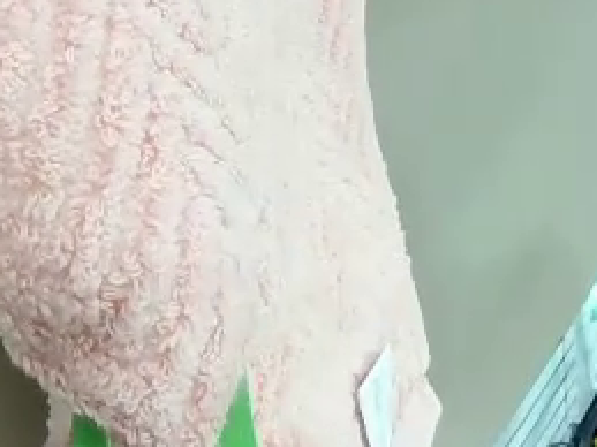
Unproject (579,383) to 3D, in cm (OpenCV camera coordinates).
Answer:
(36.0, 20.3, 101.4)

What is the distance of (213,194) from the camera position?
12.1cm

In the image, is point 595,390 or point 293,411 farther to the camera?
point 595,390

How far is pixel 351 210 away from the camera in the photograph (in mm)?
249

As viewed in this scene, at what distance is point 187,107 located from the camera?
120 mm

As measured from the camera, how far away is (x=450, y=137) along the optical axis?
0.42 m

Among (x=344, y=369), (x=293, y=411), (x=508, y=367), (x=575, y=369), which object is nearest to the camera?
(x=293, y=411)

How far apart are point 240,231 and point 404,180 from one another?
270 mm

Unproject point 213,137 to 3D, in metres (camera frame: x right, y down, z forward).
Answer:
(-0.012, -0.013, 0.122)

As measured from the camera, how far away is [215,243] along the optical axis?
0.398ft

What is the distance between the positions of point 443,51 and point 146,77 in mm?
314

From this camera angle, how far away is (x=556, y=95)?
1.774 ft

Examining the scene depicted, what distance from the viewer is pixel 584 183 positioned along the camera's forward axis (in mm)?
594

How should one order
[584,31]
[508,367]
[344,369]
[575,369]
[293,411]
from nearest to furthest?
[293,411] → [344,369] → [508,367] → [584,31] → [575,369]

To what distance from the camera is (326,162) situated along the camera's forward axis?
0.767ft

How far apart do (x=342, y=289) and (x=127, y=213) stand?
0.14 meters

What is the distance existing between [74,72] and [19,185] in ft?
0.06

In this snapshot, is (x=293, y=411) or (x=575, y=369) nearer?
(x=293, y=411)

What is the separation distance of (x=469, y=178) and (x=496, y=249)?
57 mm

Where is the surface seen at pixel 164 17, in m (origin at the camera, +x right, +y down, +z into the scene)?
(-0.019, -0.030, 0.119)

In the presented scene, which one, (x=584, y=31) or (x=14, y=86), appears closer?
(x=14, y=86)

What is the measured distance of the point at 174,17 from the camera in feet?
0.39

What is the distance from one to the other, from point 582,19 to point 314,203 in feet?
1.40
